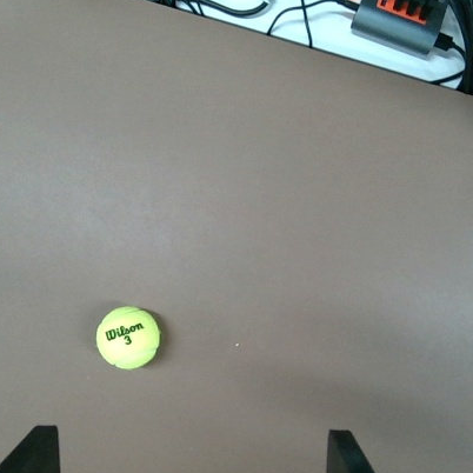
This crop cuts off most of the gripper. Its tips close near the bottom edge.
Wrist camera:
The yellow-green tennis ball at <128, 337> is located 33 cm from the end effector's fingertips.
